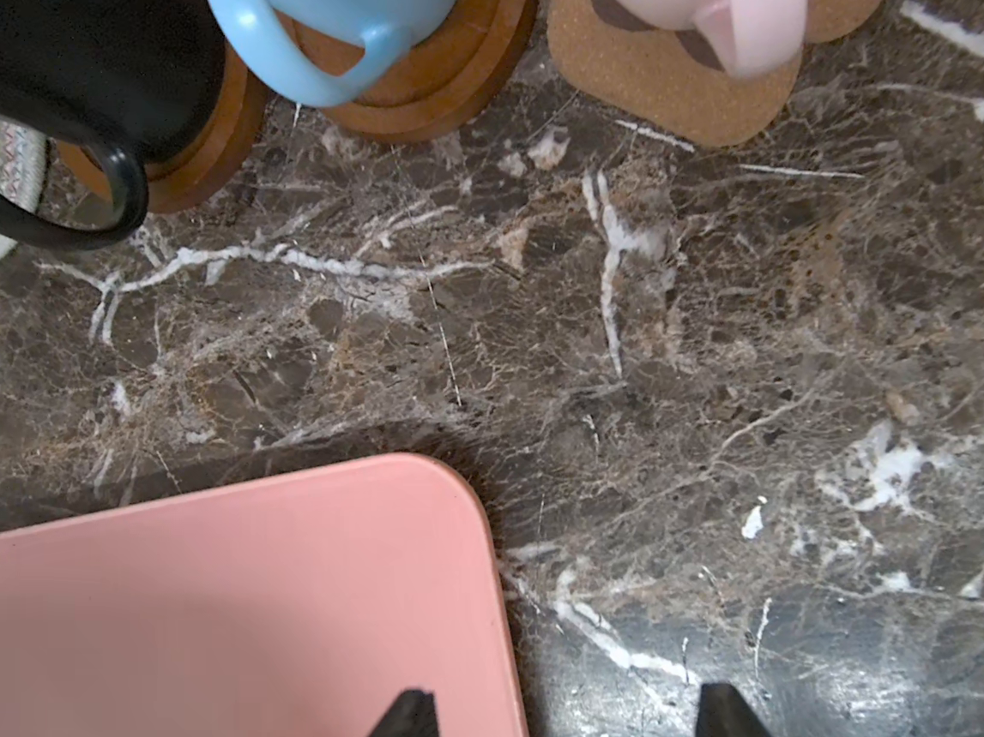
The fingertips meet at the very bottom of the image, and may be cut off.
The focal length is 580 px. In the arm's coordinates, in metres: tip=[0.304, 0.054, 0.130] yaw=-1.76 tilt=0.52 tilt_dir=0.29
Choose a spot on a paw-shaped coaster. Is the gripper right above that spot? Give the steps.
Paw-shaped coaster: at (644, 92)
Where the gripper would land: (645, 534)
Gap right in the picture ≈ 0.000 m
Gap up in the picture ≈ 0.147 m
Picture right, in the arm's axes = (cos(yaw), sin(yaw)) = (cos(-1.76), sin(-1.76)) = (-0.188, -0.982)
Picture up, in the arm's axes = (-sin(yaw), cos(yaw)) = (0.982, -0.188)
Move = gap right × picture right + gap up × picture up = 0.000 × (-0.188, -0.982) + 0.147 × (0.982, -0.188) = (0.144, -0.028) m
Goal = tip + move = (0.304, 0.054) + (0.144, -0.028) = (0.448, 0.026) m
Length of the move = √(0.144² + (-0.028)²) = 0.147 m
Lined up (within 0.02 m)? 0.147 ≥ 0.02, so no
